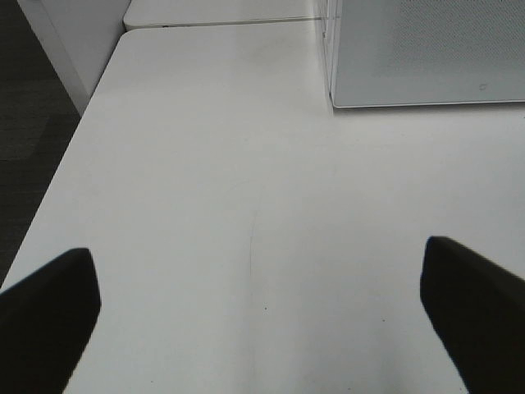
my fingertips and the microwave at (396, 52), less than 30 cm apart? No.
